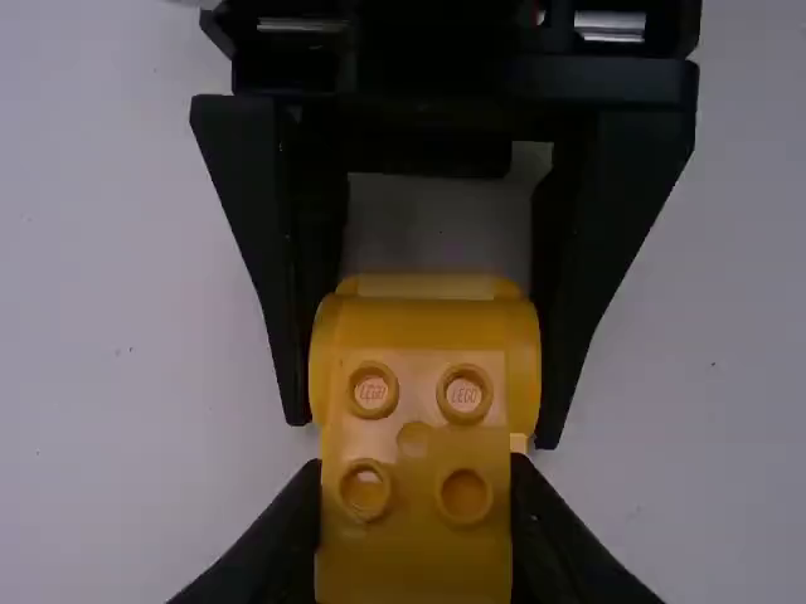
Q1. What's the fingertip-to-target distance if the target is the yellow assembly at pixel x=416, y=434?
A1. 1.4 centimeters

